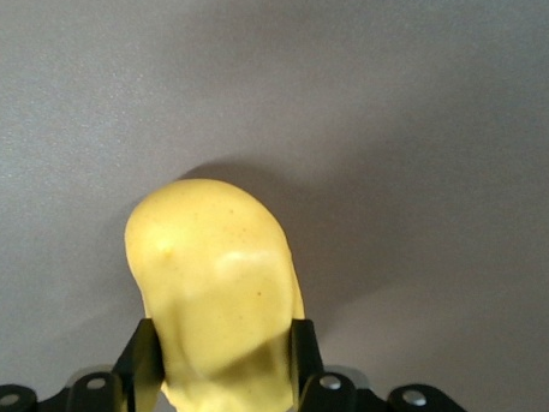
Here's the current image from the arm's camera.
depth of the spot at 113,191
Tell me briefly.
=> Depth: 17.6 centimeters.
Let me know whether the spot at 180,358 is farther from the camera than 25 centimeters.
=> no
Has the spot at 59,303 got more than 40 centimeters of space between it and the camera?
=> no
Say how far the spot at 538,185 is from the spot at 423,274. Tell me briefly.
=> Somewhere around 5.5 centimeters.
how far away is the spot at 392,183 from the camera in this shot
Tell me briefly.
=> The spot at 392,183 sits about 17.9 centimeters away.
